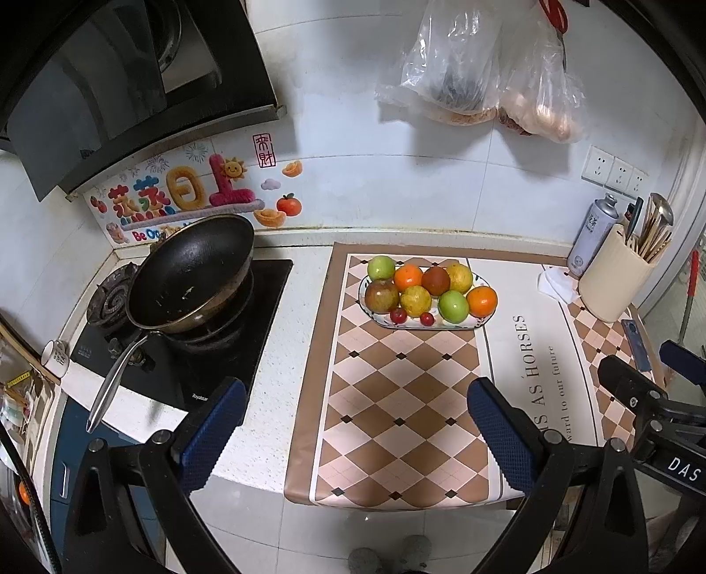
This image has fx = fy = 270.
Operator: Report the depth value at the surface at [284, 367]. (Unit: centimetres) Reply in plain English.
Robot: Depth: 46.0 centimetres.
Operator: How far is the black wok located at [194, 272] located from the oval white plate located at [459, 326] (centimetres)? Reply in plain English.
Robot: Best guess: 57.5 centimetres.
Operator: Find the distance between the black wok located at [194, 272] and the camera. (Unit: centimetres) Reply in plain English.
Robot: It's 54.2 centimetres away.
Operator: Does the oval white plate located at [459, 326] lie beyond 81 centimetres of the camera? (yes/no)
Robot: No.
